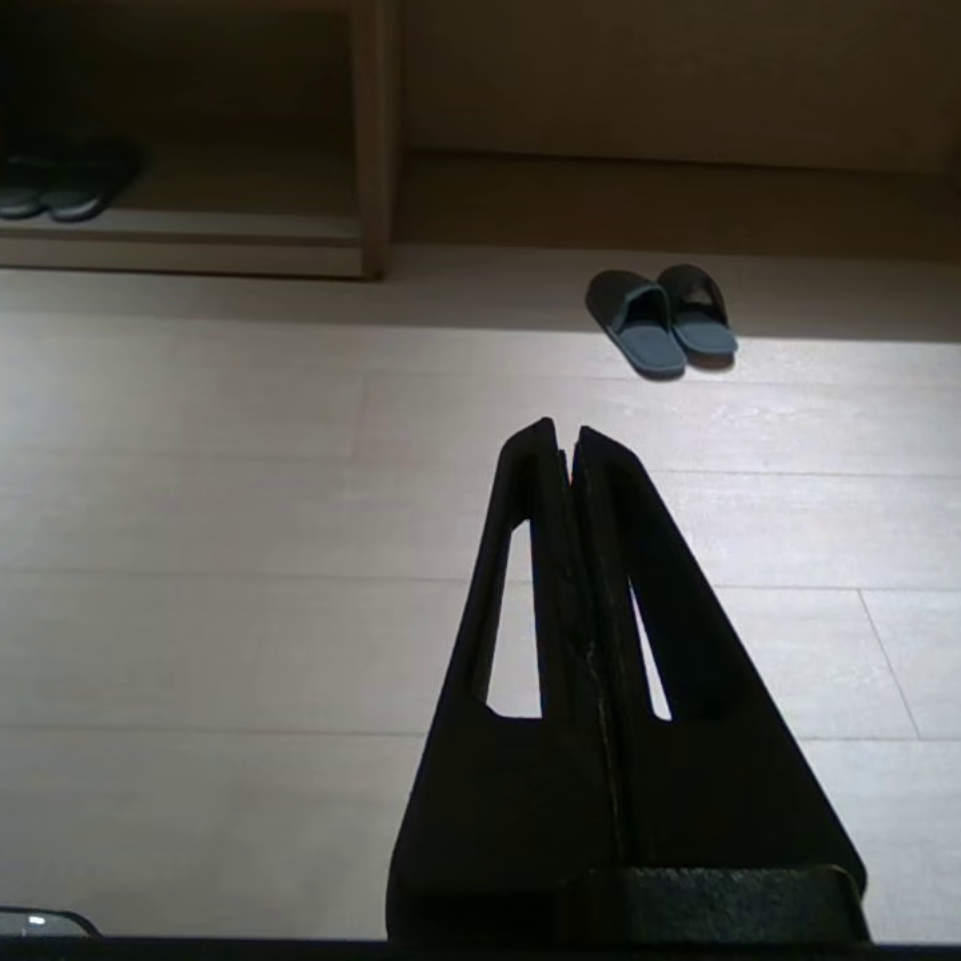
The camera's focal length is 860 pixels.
Does the slipper seen at (623, 298) fit in 0.2 m of space side to side?
Answer: yes
What is the distance between the camera and the slipper seen at (623, 298)?
Answer: 1.35 m
